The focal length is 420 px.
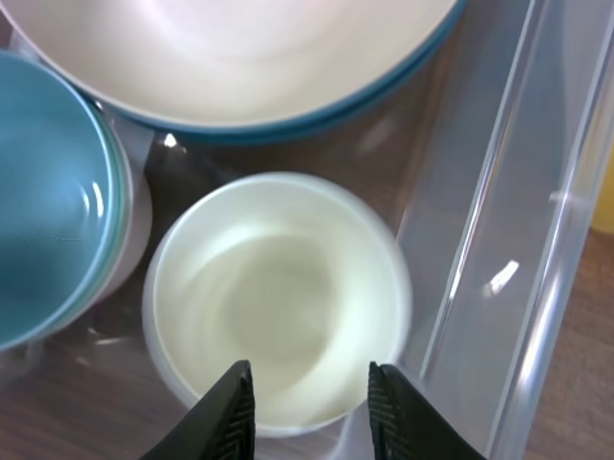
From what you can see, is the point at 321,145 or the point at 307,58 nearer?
the point at 307,58

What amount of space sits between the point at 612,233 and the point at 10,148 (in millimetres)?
303

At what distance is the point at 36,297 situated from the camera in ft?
0.677

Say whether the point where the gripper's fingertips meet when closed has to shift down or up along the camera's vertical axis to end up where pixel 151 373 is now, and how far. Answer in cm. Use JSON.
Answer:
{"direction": "down", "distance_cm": 4.2}

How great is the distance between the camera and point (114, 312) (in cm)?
22.6

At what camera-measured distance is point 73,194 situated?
8.22 inches

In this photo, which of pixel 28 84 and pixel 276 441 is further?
pixel 276 441

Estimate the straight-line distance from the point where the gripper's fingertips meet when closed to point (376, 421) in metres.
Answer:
0.015

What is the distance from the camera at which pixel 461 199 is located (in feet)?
0.710

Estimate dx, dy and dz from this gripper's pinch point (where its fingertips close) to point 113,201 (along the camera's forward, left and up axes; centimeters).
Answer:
(6.6, 7.7, 4.5)

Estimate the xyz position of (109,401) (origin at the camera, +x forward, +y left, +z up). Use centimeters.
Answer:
(22.4, 10.5, -9.2)

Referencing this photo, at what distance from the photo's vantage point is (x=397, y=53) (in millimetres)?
157

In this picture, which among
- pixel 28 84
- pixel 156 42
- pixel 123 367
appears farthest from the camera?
pixel 123 367

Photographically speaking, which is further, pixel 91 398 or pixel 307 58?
pixel 91 398

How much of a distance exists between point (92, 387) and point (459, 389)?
0.637 ft

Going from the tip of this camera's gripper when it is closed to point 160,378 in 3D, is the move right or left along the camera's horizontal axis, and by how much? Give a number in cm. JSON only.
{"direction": "left", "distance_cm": 8.1}

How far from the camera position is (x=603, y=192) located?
16.9 cm

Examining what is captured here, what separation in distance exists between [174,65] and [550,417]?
0.255 meters

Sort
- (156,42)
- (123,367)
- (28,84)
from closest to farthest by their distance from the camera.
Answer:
(28,84)
(156,42)
(123,367)

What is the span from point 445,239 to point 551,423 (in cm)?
10.8

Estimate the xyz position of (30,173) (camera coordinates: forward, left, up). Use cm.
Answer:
(20.6, 13.5, 2.8)

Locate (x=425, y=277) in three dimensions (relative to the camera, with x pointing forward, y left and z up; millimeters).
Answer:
(215, -62, -25)

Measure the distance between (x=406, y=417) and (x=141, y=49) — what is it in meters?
0.197

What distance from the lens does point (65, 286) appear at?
8.18 inches

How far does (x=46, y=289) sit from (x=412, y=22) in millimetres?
209

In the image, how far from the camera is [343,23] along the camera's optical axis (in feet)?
0.615

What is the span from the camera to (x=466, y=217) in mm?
216
